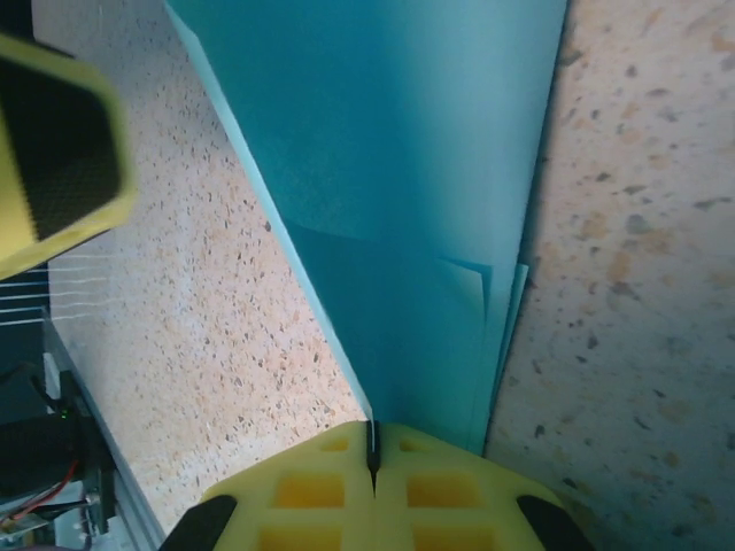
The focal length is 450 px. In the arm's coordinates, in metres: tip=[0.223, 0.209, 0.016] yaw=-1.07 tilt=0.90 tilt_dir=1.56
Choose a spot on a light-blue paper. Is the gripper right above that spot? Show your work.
Light-blue paper: at (384, 119)
Going straight down, the gripper lands at: (413, 432)
Error right in the picture: about 0.004 m
Error up in the picture: about 0.066 m
Picture right, in the arm's axes = (cos(yaw), sin(yaw)) = (cos(-1.07), sin(-1.07)) = (0.480, -0.877)
Picture up, in the arm's axes = (-sin(yaw), cos(yaw)) = (0.877, 0.480)
Move = error right * picture right + error up * picture up = 0.004 * (0.480, -0.877) + 0.066 * (0.877, 0.480) = (0.060, 0.028) m
Target = tip + move = (0.223, 0.209) + (0.060, 0.028) = (0.283, 0.237) m
Length of the move = sqrt(0.060^2 + 0.028^2) = 0.066 m
Lined up (within 0.02 m)? 0.066 >= 0.02, so no
